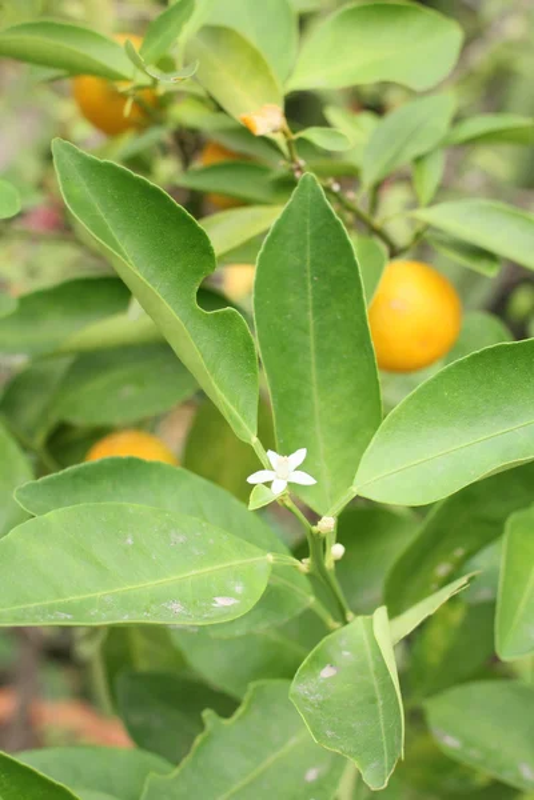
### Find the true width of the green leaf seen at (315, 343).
0.025m.

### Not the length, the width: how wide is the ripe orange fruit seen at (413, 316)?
0.032m.

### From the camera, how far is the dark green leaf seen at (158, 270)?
0.294m.

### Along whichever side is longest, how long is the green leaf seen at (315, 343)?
0.075m.

